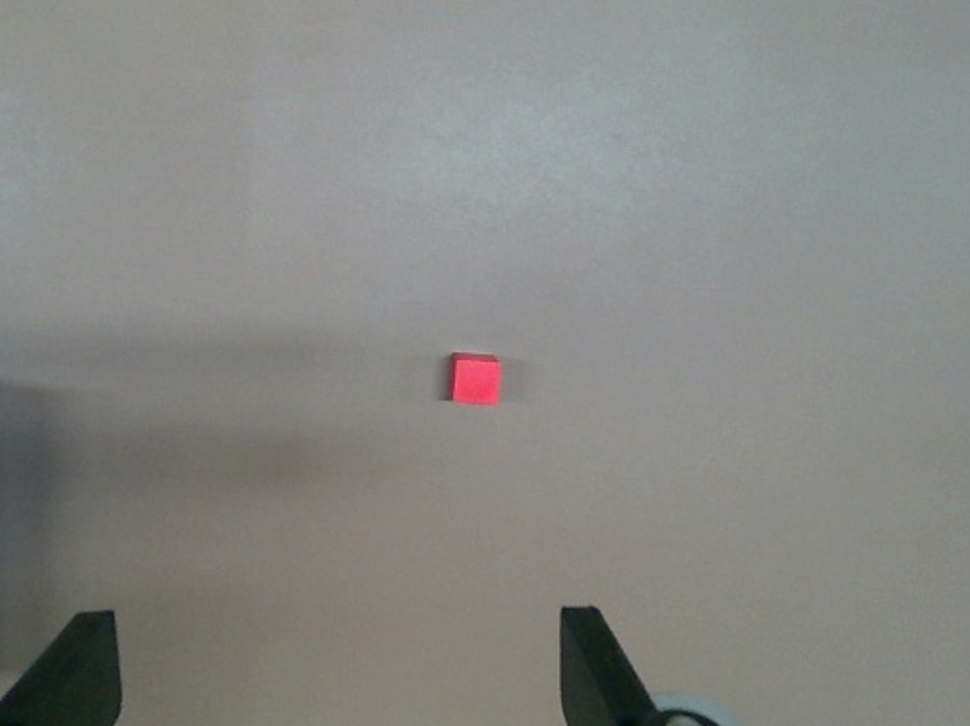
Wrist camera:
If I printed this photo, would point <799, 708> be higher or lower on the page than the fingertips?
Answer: In the photo, point <799, 708> appears lower than the fingertips.
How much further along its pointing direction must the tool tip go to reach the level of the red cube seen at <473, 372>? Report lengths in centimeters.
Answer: The red cube seen at <473, 372> is 43.3 cm ahead.
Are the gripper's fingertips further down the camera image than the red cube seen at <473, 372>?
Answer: Yes.
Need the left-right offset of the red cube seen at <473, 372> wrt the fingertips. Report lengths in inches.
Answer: Probably 3.2 in to the right.
